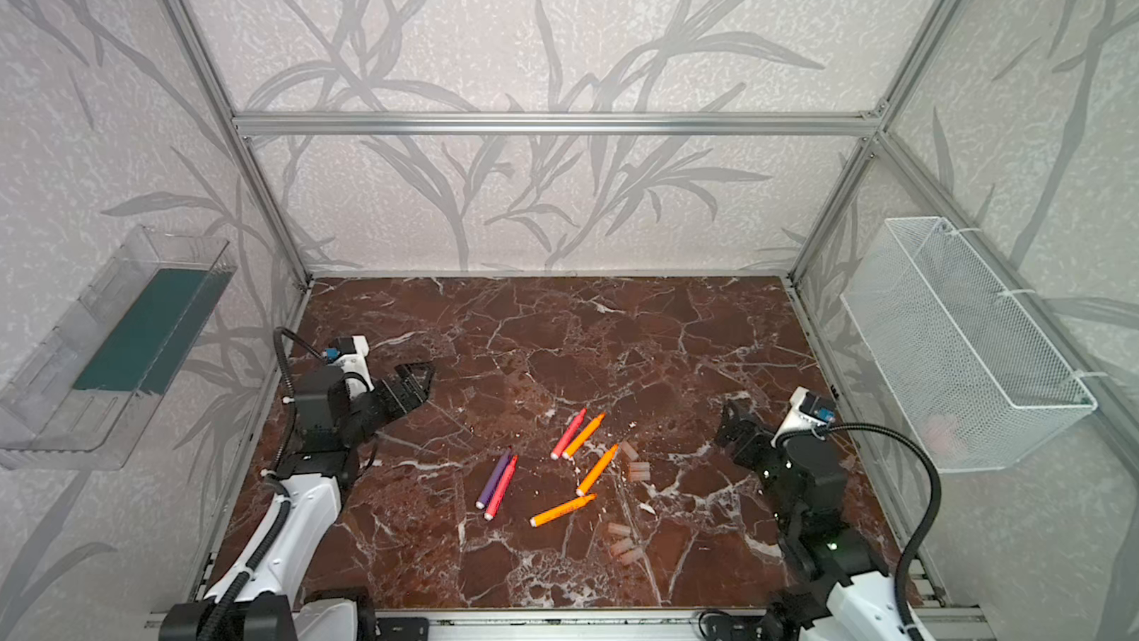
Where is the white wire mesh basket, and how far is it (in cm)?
(965, 393), 78.5 cm
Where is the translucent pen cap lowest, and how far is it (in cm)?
(624, 547), 84.1 cm
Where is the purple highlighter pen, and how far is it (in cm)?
(501, 463), 93.4 cm
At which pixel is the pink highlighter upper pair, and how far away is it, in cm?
(582, 414), 99.9 cm
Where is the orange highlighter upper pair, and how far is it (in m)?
(568, 453), 0.941 m
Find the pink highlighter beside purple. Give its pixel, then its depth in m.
(510, 474), 0.916 m
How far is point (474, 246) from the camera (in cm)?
122.5
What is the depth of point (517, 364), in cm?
108.1
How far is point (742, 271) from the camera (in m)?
1.29
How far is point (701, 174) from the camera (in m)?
1.08
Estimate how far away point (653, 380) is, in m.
1.05
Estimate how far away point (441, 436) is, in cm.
97.6
